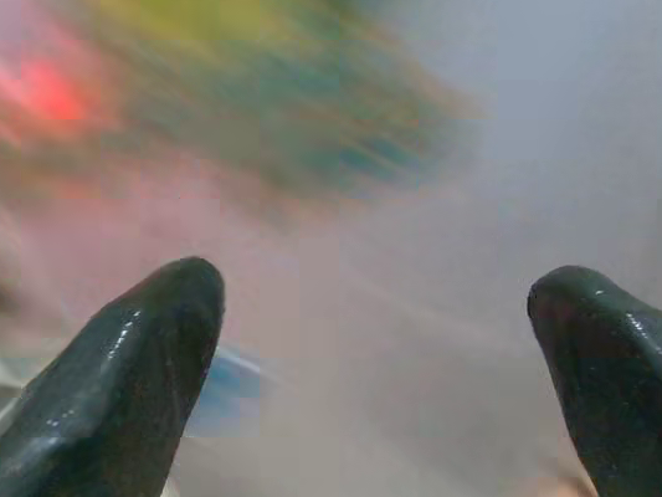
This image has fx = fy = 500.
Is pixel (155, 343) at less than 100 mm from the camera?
Yes.
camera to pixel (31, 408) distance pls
Roughly 5.8 cm.
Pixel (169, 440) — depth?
8.0 cm.
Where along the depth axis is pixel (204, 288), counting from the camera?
Close to 9.2 cm.
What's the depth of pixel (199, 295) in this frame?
I'd estimate 8.9 cm.
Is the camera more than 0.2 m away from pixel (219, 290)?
No.
